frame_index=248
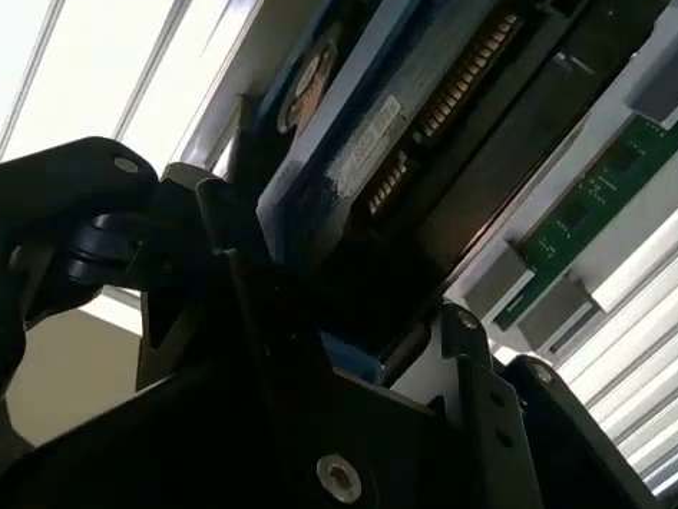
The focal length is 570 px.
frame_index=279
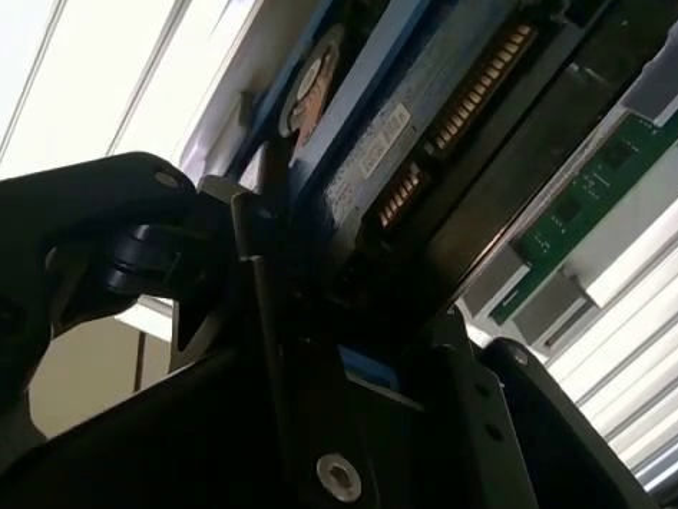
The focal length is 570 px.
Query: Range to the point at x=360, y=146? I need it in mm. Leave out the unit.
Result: 124
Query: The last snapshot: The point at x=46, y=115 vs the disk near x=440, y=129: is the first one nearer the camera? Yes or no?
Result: No.
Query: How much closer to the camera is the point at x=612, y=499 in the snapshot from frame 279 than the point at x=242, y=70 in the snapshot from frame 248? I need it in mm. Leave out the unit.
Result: 122
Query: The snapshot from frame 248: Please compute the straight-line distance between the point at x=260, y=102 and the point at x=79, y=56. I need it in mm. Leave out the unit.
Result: 74
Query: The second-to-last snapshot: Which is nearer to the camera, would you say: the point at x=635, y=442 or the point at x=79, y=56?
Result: point at x=79, y=56
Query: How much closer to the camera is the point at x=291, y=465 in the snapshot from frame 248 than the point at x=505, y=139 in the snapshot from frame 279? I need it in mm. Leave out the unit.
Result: 32
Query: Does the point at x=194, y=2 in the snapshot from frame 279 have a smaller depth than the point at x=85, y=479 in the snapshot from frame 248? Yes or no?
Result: No.
